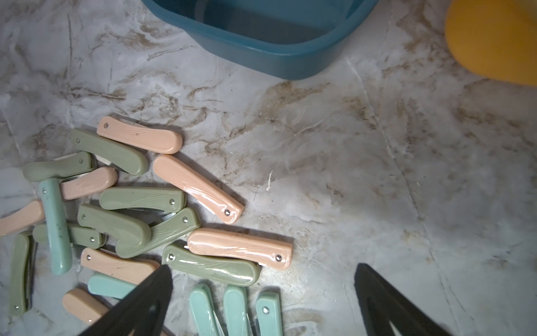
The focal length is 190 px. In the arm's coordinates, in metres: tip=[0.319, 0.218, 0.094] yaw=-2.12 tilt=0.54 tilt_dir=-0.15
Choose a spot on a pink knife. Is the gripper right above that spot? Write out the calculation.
Pink knife: at (239, 247)
Spot straight below the gripper: (284, 230)
Error right in the picture ≈ -0.039 m
Error up in the picture ≈ -0.013 m
Picture right, in the arm's axes = (cos(yaw), sin(yaw)) = (cos(-2.12), sin(-2.12)) = (-0.522, -0.853)
Picture up, in the arm's axes = (-sin(yaw), cos(yaw)) = (0.853, -0.522)
Move = error right × picture right + error up × picture up = -0.039 × (-0.522, -0.853) + (-0.013) × (0.853, -0.522) = (0.009, 0.040) m
New position = tip + move = (0.319, 0.218) + (0.009, 0.040) = (0.328, 0.258) m
Distance to move = √(0.009² + 0.040²) = 0.041 m
Lined up (within 0.02 m)? 0.041 ≥ 0.02, so no
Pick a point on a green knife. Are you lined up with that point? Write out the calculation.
Green knife: at (210, 265)
Spot straight below the gripper: (284, 230)
Error right in the picture ≈ -0.066 m
Error up in the picture ≈ -0.031 m
Picture right, in the arm's axes = (cos(yaw), sin(yaw)) = (cos(-2.12), sin(-2.12)) = (-0.522, -0.853)
Picture up, in the arm's axes = (-sin(yaw), cos(yaw)) = (0.853, -0.522)
Move = error right × picture right + error up × picture up = -0.066 × (-0.522, -0.853) + (-0.031) × (0.853, -0.522) = (0.008, 0.072) m
New position = tip + move = (0.319, 0.218) + (0.008, 0.072) = (0.327, 0.290) m
Distance to move = √(0.008² + 0.072²) = 0.072 m
Lined up (within 0.02 m)? 0.072 ≥ 0.02, so no
